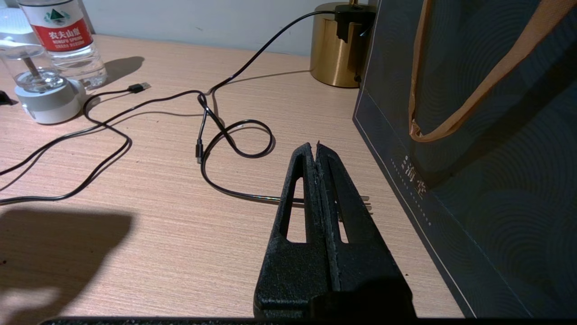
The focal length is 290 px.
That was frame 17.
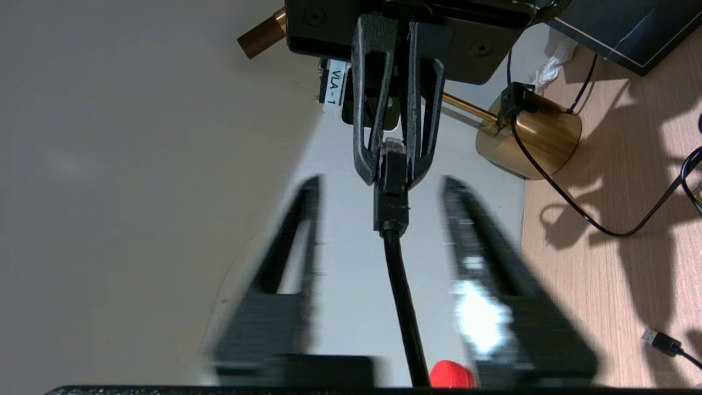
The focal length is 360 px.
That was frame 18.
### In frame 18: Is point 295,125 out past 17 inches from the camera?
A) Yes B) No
A

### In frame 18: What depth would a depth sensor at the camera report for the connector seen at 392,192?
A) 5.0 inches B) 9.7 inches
A

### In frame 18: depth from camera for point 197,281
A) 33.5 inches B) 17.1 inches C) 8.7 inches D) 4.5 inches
B

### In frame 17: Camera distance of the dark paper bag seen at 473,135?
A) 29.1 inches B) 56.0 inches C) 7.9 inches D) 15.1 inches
C

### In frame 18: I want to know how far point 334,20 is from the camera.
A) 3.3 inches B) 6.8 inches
B

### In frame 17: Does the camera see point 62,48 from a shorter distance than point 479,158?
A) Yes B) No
B

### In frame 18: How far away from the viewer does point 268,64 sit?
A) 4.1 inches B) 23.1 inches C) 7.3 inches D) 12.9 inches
B

